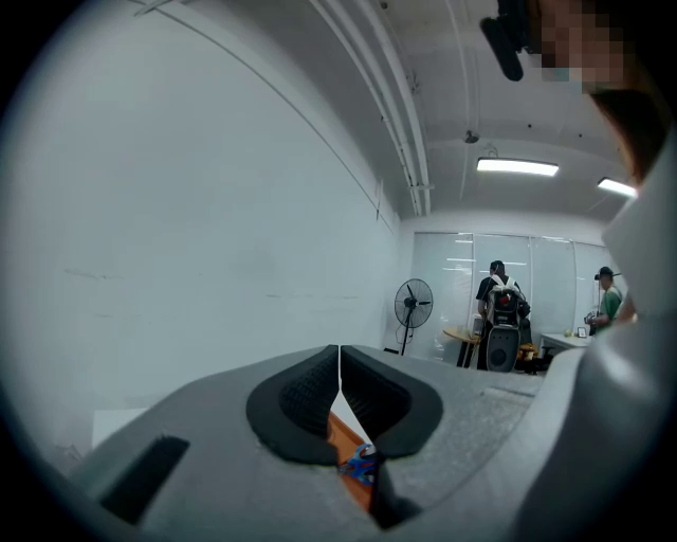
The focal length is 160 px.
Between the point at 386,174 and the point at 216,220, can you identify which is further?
the point at 386,174

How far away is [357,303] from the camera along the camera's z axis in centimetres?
156.4

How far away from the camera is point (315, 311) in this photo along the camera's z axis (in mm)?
1035

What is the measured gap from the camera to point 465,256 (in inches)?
94.76

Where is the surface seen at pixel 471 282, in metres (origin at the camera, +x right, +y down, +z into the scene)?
(2.293, 0.227, 2.312)

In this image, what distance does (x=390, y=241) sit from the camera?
248.9 centimetres

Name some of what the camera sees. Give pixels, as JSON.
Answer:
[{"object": "scissors", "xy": [364, 464]}, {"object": "container", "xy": [346, 432]}]

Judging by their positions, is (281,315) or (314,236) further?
(314,236)

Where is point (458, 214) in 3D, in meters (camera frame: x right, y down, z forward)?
(2.261, -1.040, 2.532)

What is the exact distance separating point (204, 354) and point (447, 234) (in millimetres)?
3455

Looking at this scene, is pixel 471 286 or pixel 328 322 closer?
pixel 328 322

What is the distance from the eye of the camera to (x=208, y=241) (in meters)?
0.487

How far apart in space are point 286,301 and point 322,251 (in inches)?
16.14

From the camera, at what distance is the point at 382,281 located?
2212 mm

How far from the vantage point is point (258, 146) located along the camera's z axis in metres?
0.587

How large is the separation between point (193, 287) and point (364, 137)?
6.822 feet

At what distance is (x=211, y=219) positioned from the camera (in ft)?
1.587

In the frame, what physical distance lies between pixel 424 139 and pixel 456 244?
1.841 m
